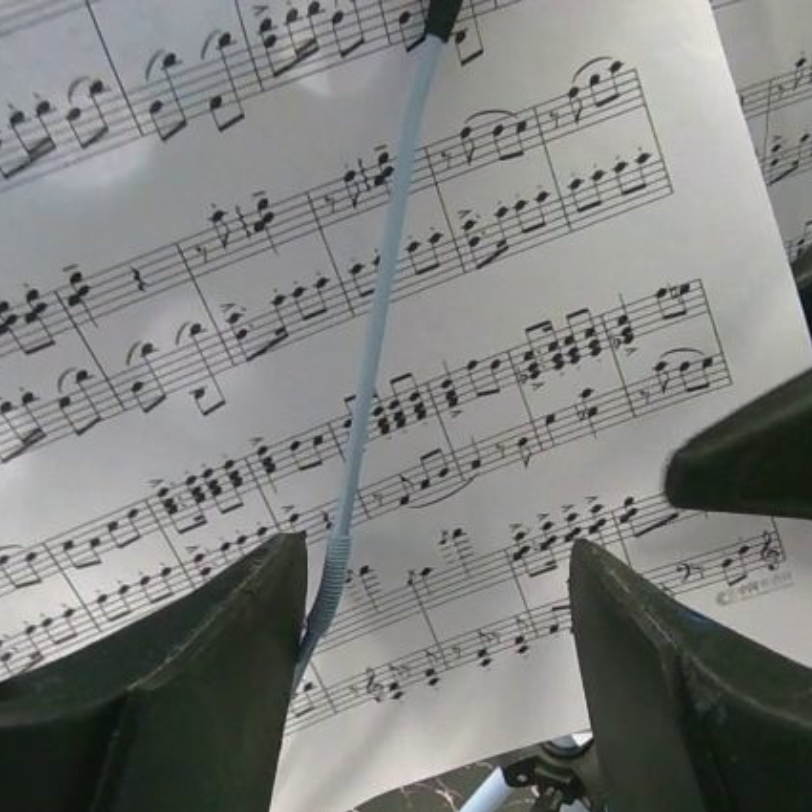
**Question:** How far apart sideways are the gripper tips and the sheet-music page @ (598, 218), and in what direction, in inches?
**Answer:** 1.3in right

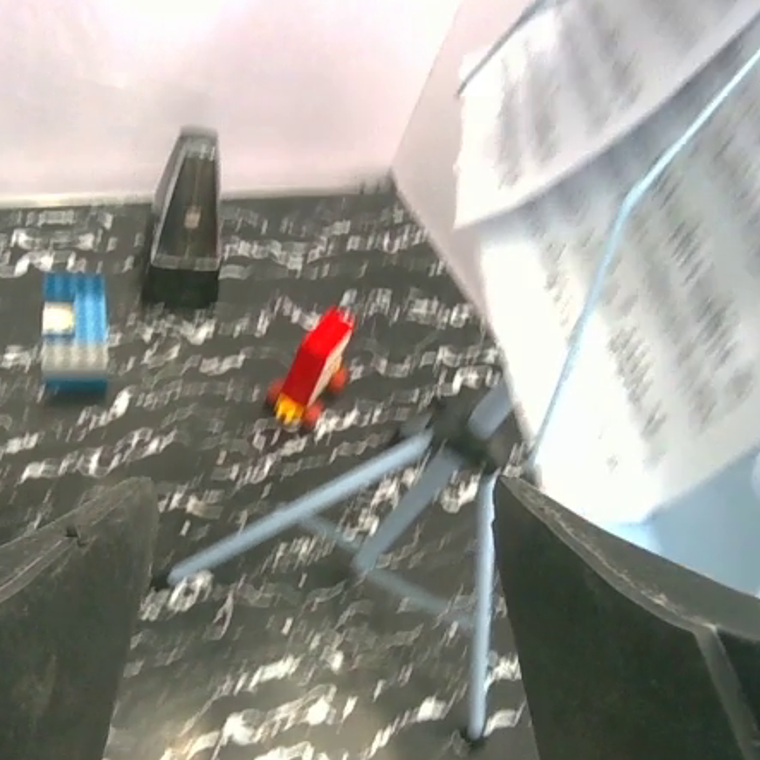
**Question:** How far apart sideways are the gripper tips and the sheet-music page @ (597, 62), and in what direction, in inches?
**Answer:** 4.7in right

